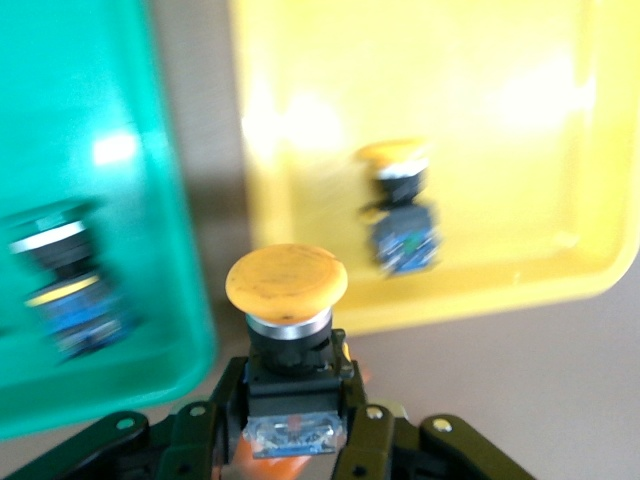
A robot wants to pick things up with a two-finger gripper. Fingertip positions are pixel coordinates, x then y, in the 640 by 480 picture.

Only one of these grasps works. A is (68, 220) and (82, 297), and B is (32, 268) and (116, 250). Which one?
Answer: B

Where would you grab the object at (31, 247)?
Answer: [[30, 291], [129, 258]]

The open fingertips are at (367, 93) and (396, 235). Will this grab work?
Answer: No

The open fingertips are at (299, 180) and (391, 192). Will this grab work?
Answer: No

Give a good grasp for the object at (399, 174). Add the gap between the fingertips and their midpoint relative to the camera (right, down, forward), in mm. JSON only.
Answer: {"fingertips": [[356, 210], [438, 208]], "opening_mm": 56, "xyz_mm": [49, -21, 249]}

